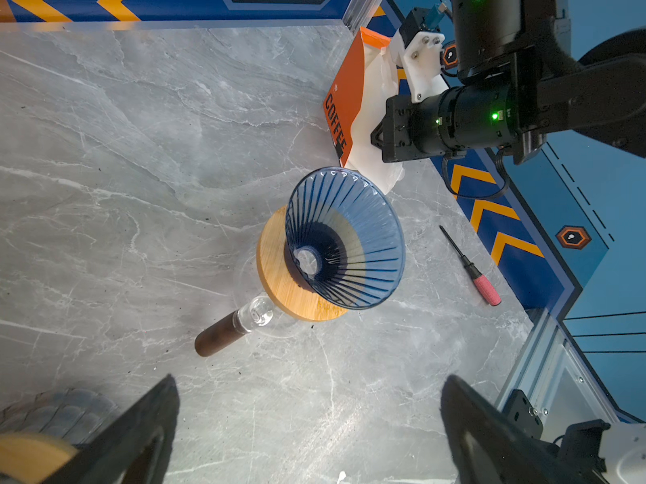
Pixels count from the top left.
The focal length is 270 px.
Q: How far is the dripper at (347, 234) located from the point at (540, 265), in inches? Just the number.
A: 21.5
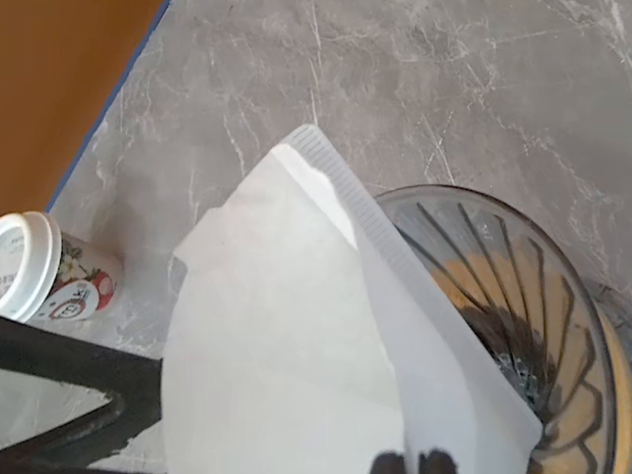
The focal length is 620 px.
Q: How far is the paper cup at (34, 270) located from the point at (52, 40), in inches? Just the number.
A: 9.0
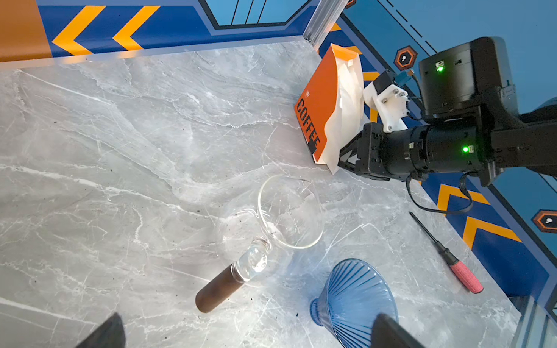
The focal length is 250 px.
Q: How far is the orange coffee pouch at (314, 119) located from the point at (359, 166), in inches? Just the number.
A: 5.1
